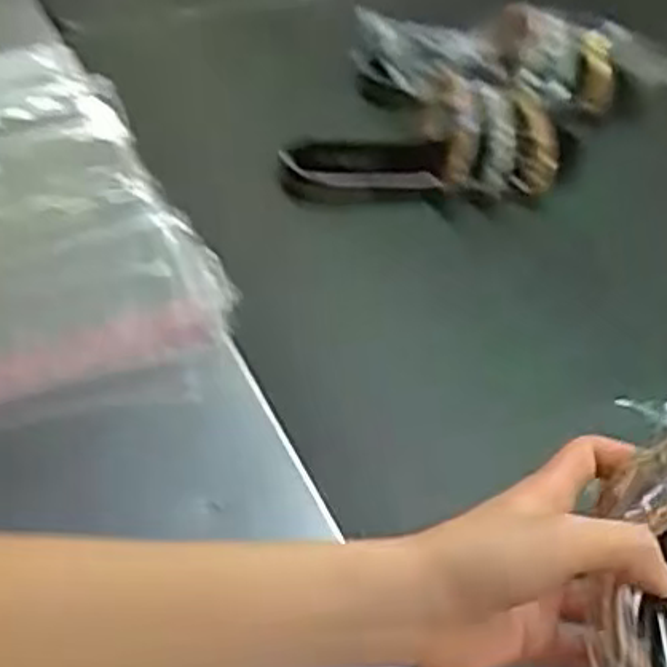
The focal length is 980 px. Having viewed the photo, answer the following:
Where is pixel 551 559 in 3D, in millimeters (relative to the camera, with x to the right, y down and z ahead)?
(78, 81, 348)

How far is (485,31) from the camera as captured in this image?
2.927 ft

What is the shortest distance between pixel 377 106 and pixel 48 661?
0.666 m

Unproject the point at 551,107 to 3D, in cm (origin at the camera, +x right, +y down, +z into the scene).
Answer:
(18.4, -18.9, 88.2)

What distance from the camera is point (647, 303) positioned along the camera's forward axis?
32.54 inches

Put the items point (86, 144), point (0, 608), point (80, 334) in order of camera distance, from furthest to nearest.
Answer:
point (86, 144), point (80, 334), point (0, 608)

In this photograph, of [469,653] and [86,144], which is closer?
[469,653]

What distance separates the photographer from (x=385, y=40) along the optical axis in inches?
33.69

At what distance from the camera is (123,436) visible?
561 mm

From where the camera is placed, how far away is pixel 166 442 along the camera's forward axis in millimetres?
562

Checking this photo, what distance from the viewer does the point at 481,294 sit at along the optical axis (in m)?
0.812

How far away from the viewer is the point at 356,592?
347 mm

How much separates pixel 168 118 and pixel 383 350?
0.325m

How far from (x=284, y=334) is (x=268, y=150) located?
0.493ft

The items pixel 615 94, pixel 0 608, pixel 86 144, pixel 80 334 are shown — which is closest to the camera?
pixel 0 608

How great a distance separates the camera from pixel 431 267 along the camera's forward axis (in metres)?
0.812

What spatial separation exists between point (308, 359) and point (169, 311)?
258 millimetres

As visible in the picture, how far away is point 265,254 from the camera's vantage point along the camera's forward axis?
0.812 meters

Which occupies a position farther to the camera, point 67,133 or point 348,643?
point 67,133

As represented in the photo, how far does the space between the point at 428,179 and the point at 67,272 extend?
297mm

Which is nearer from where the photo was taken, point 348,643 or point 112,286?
point 348,643

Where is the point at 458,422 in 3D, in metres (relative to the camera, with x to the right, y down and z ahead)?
(0.108, 0.078, 0.854)

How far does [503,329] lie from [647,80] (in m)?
0.271
